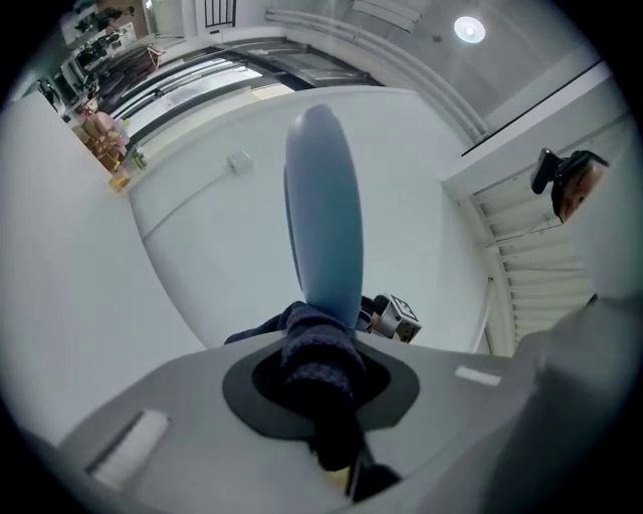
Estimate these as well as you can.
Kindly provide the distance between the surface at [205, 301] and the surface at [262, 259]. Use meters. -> 0.262 m
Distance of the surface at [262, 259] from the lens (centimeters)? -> 53.9 cm
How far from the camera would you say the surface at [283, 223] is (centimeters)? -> 58.5 cm
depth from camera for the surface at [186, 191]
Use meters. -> 0.490 m
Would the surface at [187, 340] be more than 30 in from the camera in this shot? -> No
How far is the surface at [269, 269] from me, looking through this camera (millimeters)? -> 539 mm
